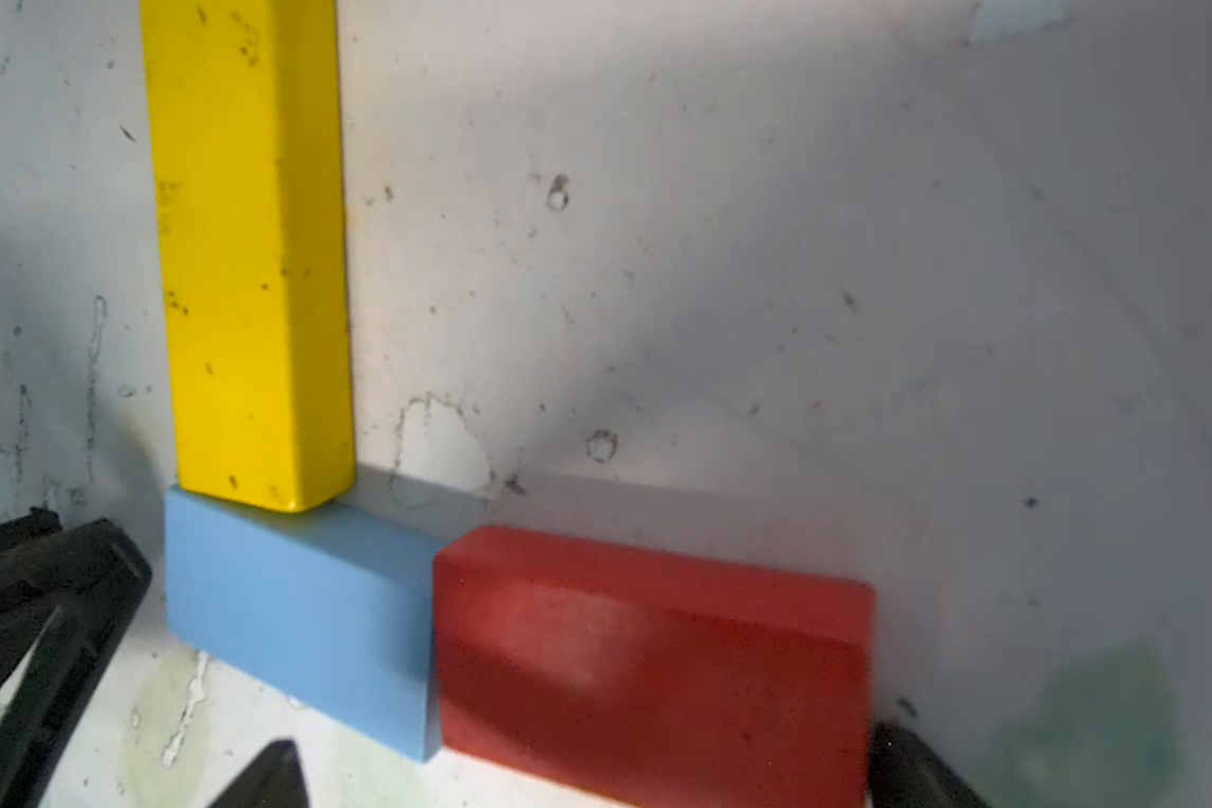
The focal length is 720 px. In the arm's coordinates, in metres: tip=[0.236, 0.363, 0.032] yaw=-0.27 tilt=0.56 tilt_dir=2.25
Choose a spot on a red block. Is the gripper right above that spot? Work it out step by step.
Red block: at (662, 680)
Going straight down, the gripper lands at: (575, 748)
Gap right in the image ≈ 0.011 m
Gap up in the image ≈ 0.012 m
Image right, in the arm's axes = (cos(yaw), sin(yaw)) = (cos(-0.27), sin(-0.27)) = (0.964, -0.267)
Image up, in the arm's axes = (-sin(yaw), cos(yaw)) = (0.267, 0.964)
Move = gap right · image right + gap up · image up = 0.011 · (0.964, -0.267) + 0.012 · (0.267, 0.964) = (0.014, 0.009) m
Target = tip + move = (0.236, 0.363) + (0.014, 0.009) = (0.250, 0.372) m
Length of the move = √(0.014² + 0.009²) = 0.017 m
Lined up (within 0.02 m)? 0.017 < 0.02, so yes
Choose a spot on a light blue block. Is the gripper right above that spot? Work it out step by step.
Light blue block: at (301, 595)
Going straight down, the gripper lands at: (575, 748)
Gap right in the image ≈ -0.049 m
Gap up in the image ≈ 0.009 m
Image right, in the arm's axes = (cos(yaw), sin(yaw)) = (cos(-0.27), sin(-0.27)) = (0.964, -0.267)
Image up, in the arm's axes = (-sin(yaw), cos(yaw)) = (0.267, 0.964)
Move = gap right · image right + gap up · image up = -0.049 · (0.964, -0.267) + 0.009 · (0.267, 0.964) = (-0.045, 0.022) m
Target = tip + move = (0.236, 0.363) + (-0.045, 0.022) = (0.191, 0.385) m
Length of the move = √((-0.045)² + 0.022²) = 0.050 m
Lined up (within 0.02 m)? 0.050 ≥ 0.02, so no
